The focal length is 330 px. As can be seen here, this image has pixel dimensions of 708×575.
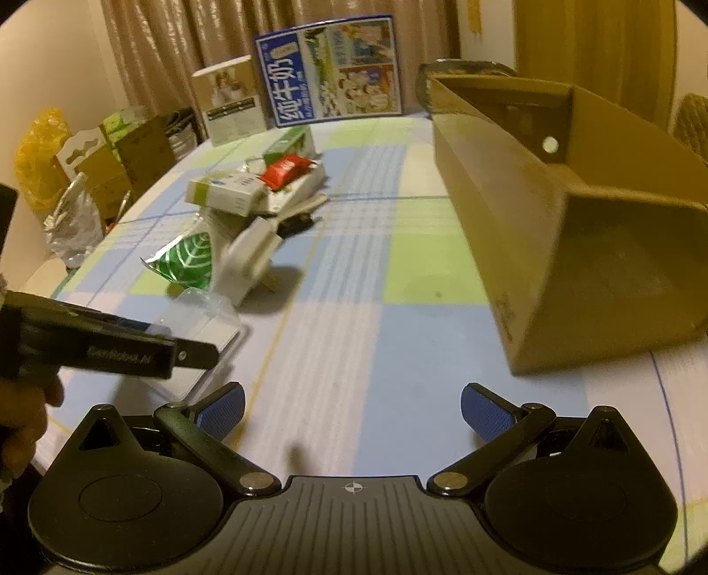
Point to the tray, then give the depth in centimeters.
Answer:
(198, 319), 26.4 centimeters

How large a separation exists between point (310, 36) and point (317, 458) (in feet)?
2.200

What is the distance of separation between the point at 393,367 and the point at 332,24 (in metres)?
0.615

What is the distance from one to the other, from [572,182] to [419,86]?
1.120 feet

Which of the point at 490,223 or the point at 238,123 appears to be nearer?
the point at 490,223

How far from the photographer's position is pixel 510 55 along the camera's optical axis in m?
0.534

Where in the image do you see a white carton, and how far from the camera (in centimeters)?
[232,106], 57.5 centimeters

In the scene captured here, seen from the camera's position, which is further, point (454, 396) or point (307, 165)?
point (307, 165)

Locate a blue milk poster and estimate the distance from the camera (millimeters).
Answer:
(330, 71), 528 millimeters

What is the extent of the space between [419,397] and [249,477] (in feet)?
0.489

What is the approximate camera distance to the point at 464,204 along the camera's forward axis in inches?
10.89

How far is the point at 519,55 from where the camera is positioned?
501mm

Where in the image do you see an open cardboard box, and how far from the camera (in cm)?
(575, 247), 11.8 cm

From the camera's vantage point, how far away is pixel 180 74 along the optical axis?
1206 mm

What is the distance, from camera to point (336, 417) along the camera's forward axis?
0.191 metres

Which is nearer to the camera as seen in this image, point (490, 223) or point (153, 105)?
point (490, 223)

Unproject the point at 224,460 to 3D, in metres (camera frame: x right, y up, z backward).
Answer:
(-0.028, -0.034, -0.063)

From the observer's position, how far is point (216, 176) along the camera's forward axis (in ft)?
1.045

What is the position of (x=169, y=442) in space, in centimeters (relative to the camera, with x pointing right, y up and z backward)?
(-4.9, -3.6, -7.3)

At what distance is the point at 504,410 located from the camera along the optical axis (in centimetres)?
9.5

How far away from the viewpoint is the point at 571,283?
0.132m
